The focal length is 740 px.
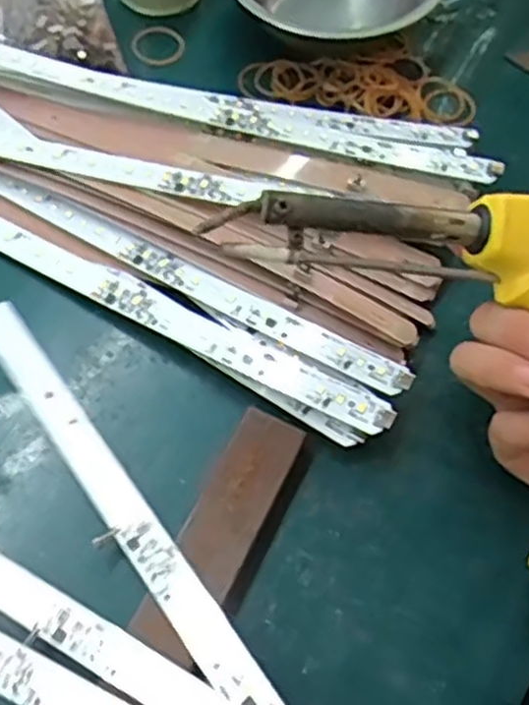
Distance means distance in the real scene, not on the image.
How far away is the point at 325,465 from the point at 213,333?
8.1 cm

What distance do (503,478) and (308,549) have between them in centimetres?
9.4

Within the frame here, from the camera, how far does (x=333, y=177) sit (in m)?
0.402

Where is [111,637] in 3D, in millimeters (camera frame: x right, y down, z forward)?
(-60, 111, 285)

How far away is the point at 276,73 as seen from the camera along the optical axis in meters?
0.454

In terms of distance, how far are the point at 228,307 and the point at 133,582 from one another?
0.447 ft

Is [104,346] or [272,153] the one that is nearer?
[104,346]

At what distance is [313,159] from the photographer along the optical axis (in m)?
0.402

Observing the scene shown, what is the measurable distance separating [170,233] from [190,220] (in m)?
0.012

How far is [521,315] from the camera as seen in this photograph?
294 millimetres

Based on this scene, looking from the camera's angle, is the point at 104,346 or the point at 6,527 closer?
the point at 6,527

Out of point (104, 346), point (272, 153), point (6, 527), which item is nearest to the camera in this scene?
point (6, 527)

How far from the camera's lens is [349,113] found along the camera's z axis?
435mm

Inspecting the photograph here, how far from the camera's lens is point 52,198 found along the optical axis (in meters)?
0.386

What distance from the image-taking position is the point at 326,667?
30.6 cm

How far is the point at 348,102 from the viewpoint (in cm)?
44.3

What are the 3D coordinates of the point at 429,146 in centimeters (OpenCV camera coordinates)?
(9.1, -11.5, 41.9)

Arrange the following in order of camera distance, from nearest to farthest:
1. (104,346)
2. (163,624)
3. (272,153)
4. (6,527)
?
(163,624), (6,527), (104,346), (272,153)

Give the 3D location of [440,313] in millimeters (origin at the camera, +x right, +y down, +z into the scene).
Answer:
(90, -20, 387)

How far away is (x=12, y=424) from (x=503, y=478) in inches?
8.89

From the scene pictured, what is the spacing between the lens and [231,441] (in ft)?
1.080

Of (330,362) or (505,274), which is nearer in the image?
(505,274)

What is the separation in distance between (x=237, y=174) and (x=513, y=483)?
0.206 meters
